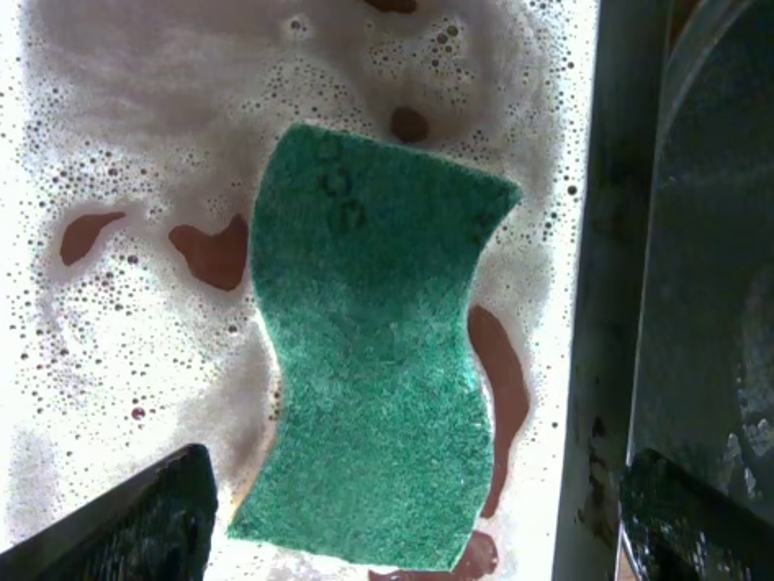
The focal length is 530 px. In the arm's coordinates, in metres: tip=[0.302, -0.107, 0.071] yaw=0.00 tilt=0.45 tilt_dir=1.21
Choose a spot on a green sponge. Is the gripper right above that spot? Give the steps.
Green sponge: at (375, 369)
Spot straight below the gripper: (385, 404)
Offset right in the image: about -0.003 m
Offset up in the image: about 0.010 m
Image right, in the arm's axes = (cos(yaw), sin(yaw)) = (cos(0.00), sin(0.00)) = (1.000, 0.000)
Image up, in the arm's axes = (-sin(yaw), cos(yaw)) = (0.000, 1.000)
Move = offset right * image right + offset up * image up = -0.003 * (1.000, 0.000) + 0.010 * (0.000, 1.000) = (-0.003, 0.010) m
Goal = tip + move = (0.302, -0.107) + (-0.003, 0.010) = (0.299, -0.097) m
Length of the move = sqrt((-0.003)^2 + 0.010^2) = 0.010 m
Lined up (within 0.02 m)? 0.010 < 0.02, so yes
